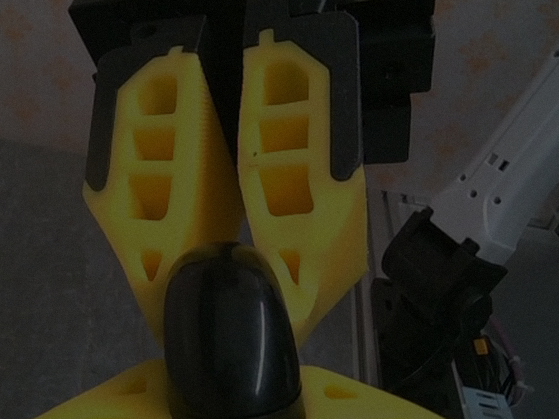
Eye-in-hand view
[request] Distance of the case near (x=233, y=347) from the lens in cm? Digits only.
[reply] 6.7
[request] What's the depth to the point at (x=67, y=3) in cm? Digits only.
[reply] 65.4
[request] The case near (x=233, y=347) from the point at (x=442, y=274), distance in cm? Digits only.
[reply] 36.2
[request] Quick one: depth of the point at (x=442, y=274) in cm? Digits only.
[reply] 40.3
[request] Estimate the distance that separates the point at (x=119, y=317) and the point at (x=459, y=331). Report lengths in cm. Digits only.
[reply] 30.5
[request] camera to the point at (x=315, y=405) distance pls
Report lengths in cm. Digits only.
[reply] 7.3
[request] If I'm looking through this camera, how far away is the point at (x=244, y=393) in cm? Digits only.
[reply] 6.5
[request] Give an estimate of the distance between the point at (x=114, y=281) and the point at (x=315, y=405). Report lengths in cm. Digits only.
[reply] 47.3
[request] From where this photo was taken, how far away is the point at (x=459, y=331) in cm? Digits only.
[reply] 41.5
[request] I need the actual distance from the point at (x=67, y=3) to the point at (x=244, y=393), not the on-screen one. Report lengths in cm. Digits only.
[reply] 72.3
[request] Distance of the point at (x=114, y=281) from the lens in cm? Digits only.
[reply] 50.8
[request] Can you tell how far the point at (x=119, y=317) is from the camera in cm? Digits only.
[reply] 47.0
